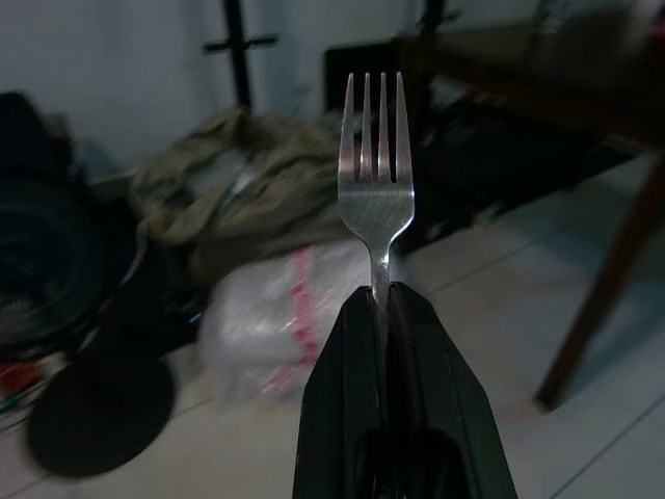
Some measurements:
From this vantage point, how far off is the silver fork at (375, 188) (metres)? Roughly is fine.
The camera sees the silver fork at (375, 188) at a depth of 0.12 meters.
From where the camera is, is the surface at (142, 483) the more distant one compared to the surface at (238, 156)? Answer yes or no.
no
Can you measure the surface at (142, 483) to the silver fork at (375, 188) (metres)? Roughly is fine.
As the crow flies, the surface at (142, 483) to the silver fork at (375, 188) is 0.95 meters.
Distance from camera: which is greater, the surface at (317, 248) or the surface at (37, 289)?
As for the surface at (317, 248) and the surface at (37, 289), the farther away is the surface at (317, 248).
Tell me if the surface at (163, 422) is nearer to the camera than 0.6 meters. Answer yes or no.
no
